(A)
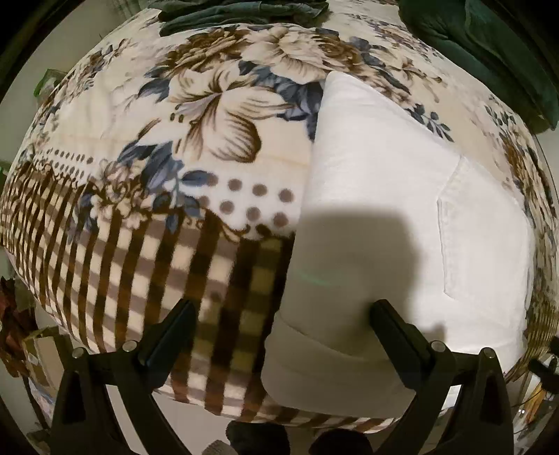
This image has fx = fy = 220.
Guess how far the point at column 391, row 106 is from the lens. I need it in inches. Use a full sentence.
From where the picture was taken, the point at column 391, row 106 is about 6.5 inches away.
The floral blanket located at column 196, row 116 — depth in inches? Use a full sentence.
Relative to the camera, the floral blanket located at column 196, row 116 sits at a depth of 6.8 inches.
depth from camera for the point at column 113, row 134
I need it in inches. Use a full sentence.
Seen from the camera, the point at column 113, row 134 lies at a depth of 6.6 inches.
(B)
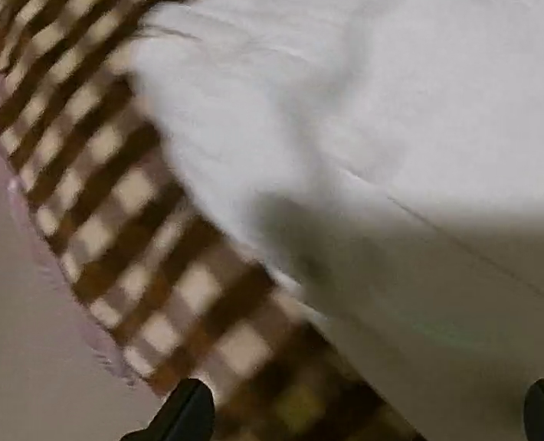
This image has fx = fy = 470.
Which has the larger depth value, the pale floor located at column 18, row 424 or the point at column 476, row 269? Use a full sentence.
Of the pair the pale floor located at column 18, row 424 and the point at column 476, row 269, the one farther out is the pale floor located at column 18, row 424.
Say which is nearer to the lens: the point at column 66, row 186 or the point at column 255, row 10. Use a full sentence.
In the comparison between the point at column 66, row 186 and the point at column 255, row 10, the closer to the camera is the point at column 255, row 10.
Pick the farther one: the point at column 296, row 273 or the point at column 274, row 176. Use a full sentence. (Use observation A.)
Measured from the camera, the farther of the point at column 296, row 273 and the point at column 274, row 176 is the point at column 274, row 176.
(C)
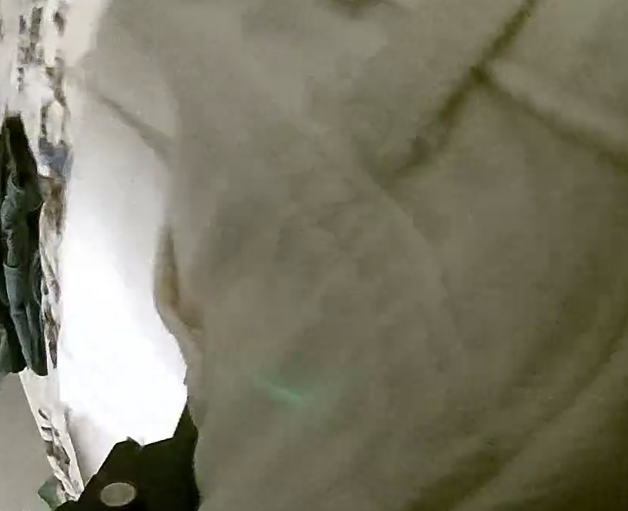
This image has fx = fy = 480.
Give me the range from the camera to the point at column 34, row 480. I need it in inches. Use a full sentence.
The camera's distance to the point at column 34, row 480 comes out to 70.6 inches.
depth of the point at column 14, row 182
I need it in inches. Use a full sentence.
Measured from the camera, the point at column 14, row 182 is 21.4 inches away.
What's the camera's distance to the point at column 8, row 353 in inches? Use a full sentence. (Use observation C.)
From where the picture was taken, the point at column 8, row 353 is about 29.7 inches away.
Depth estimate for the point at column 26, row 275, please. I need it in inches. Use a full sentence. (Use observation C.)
From the lens, the point at column 26, row 275 is about 24.8 inches away.
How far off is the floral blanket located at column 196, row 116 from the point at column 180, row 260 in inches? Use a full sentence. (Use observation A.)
The real-world distance between the point at column 180, row 260 and the floral blanket located at column 196, row 116 is approximately 5.5 inches.
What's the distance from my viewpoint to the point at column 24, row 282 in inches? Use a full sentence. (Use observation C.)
The point at column 24, row 282 lies at roughly 25.0 inches from the camera.
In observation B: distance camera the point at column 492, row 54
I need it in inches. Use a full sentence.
The estimated depth of the point at column 492, row 54 from the camera is 6.5 inches.
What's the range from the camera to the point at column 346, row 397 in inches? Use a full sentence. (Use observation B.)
The point at column 346, row 397 appears at a camera distance of 6.7 inches.
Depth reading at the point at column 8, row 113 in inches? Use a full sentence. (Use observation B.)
Seen from the camera, the point at column 8, row 113 lies at a depth of 10.0 inches.
